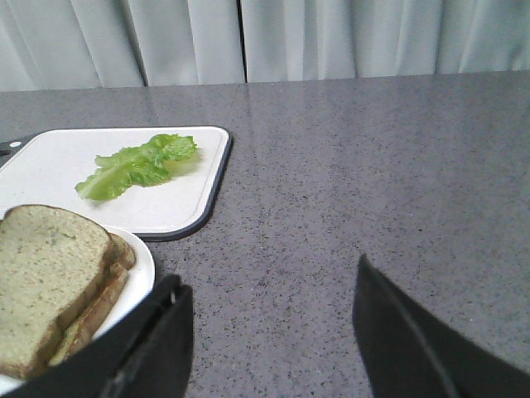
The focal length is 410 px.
Prompt: L/R offset to the bread near (x=60, y=277) from the tips?
Response: About 6.4 inches to the left.

Prompt: Sideways, where's the lettuce compared to the fingertips?
Response: My estimate is 6.0 inches to the left.

Prompt: Is the plate near (x=141, y=281) less than 5 inches from the gripper's fingertips? Write 1 for yes and 0 for no.
Response: 0

Prompt: Is the gripper going to be short of the bread near (x=60, y=277) even after moving 4 inches in the direction it points? Write 1 for yes and 0 for no.
Response: 1

